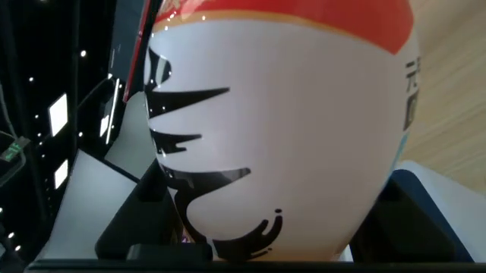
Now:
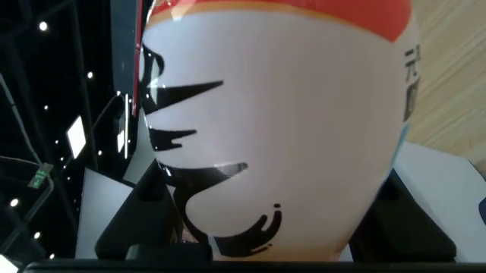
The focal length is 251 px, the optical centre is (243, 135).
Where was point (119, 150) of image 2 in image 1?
[101, 134]
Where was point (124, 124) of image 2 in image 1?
[110, 109]
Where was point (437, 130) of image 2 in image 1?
[449, 165]
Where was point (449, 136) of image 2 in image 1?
[461, 172]
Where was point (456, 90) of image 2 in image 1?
[471, 132]
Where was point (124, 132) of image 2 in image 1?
[109, 117]
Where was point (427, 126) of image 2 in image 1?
[440, 160]
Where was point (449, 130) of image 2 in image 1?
[461, 167]
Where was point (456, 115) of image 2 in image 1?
[469, 155]
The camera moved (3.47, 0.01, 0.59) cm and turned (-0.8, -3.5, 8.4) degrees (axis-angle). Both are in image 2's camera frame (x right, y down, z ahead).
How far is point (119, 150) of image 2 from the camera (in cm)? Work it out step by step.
Same point in image 1: (101, 134)
Lens distortion: small
With the camera's turn undone = (101, 134) rotated by (0.8, 3.5, -8.4) degrees = (122, 150)
Shift in x = 122 - 119 = 3 px, too small to triangulate
Depth by eye ≈ 374.0 cm
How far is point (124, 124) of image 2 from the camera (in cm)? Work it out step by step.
Same point in image 1: (110, 109)
Lens distortion: small
With the camera's turn undone = (110, 109) rotated by (0.8, 3.5, -8.4) degrees = (126, 124)
Shift in x = 126 - 124 = 2 px, too small to triangulate
Depth by eye ≈ 366.0 cm
